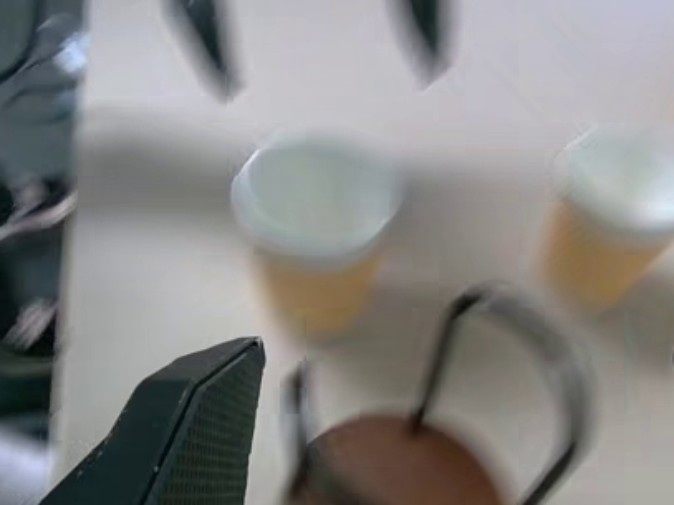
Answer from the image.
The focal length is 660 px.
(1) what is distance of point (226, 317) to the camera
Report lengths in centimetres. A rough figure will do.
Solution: Around 36 cm.
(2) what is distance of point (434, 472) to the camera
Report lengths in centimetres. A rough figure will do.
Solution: Around 29 cm.
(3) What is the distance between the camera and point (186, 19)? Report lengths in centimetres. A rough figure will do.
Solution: Around 22 cm.
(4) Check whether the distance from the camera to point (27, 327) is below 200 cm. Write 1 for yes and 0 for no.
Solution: 1
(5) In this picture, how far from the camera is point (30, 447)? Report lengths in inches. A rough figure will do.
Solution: Around 19 in.
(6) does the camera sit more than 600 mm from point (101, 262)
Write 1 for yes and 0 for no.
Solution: 0
